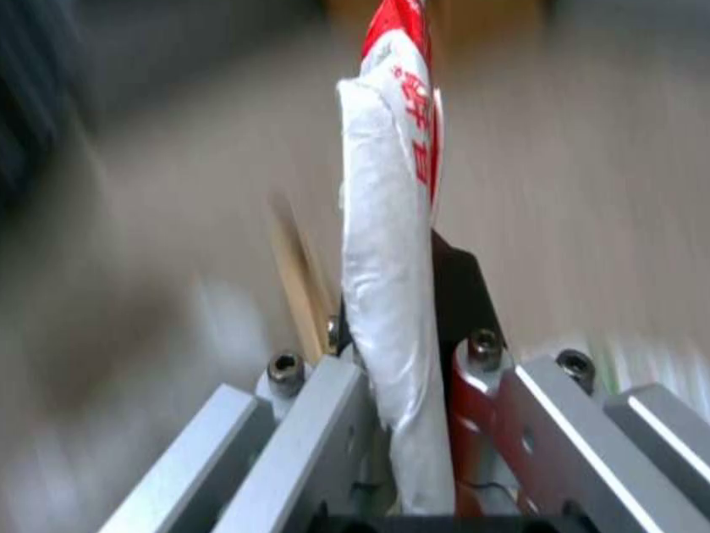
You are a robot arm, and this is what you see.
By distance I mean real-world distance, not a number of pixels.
d(the point at column 63, row 319, the point at column 505, row 76):
784 millimetres.
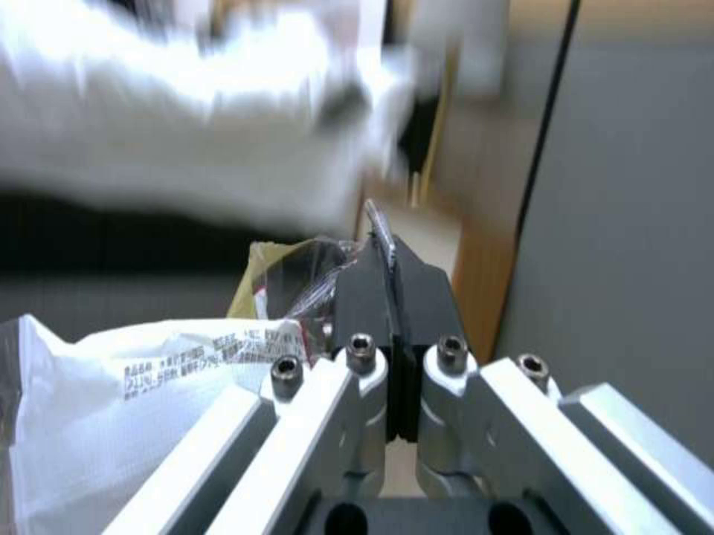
d(the point at column 600, row 203, the point at column 577, row 260):
132 millimetres.
